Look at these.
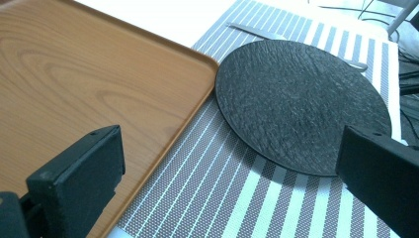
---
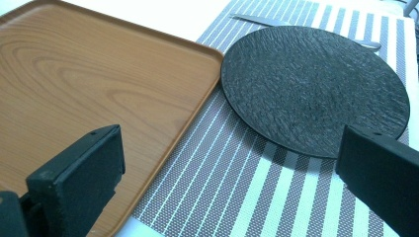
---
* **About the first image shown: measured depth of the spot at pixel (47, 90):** 25 centimetres
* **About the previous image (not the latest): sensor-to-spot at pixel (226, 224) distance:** 19 centimetres
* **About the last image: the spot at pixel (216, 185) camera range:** 20 centimetres
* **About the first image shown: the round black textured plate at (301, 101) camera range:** 27 centimetres
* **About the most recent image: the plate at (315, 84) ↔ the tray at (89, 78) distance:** 29 centimetres
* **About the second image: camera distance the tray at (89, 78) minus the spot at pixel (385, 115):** 5 centimetres
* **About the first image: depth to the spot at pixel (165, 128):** 24 centimetres
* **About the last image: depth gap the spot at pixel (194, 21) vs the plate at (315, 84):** 10 centimetres
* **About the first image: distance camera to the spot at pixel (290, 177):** 22 centimetres
